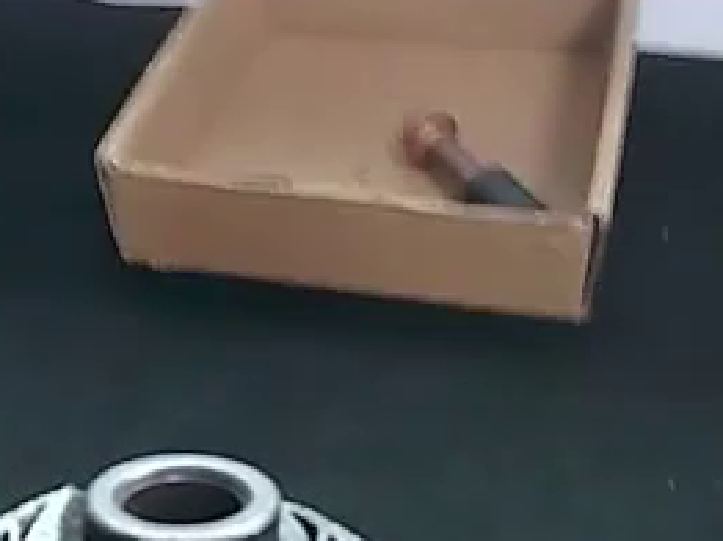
farther from viewpoint the point at <633, 492> vs the point at <558, 20>	The point at <558, 20>
sensor-to-point at <572, 233> distance	376 mm
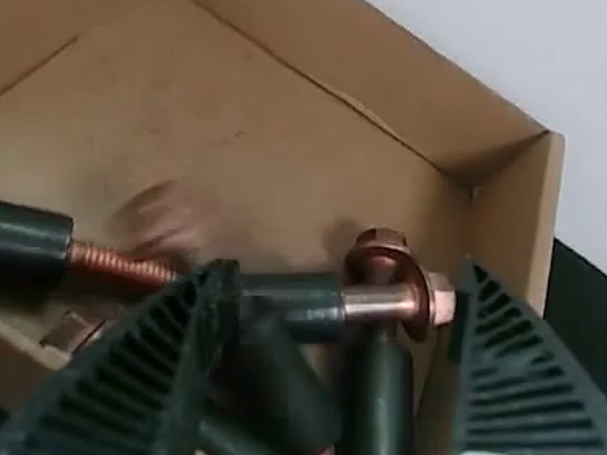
sensor-to-point at <513, 35> distance	236 mm
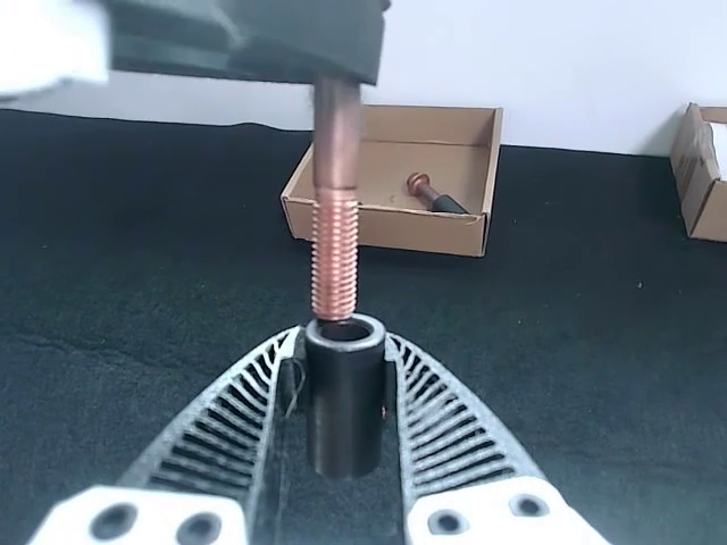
sensor-to-sleeve at <343, 400> distance	123 mm
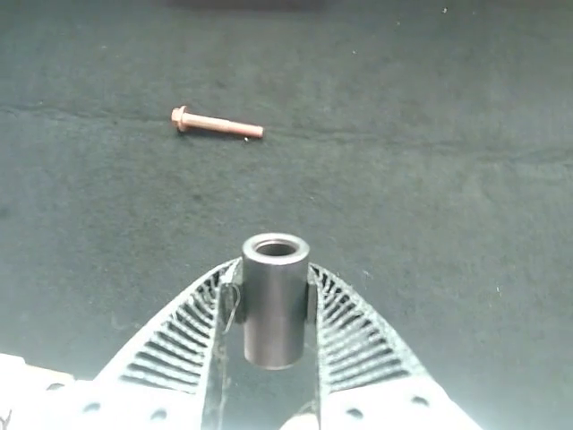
sensor-to-dark grey metal sleeve at <276, 309> distance	122 mm
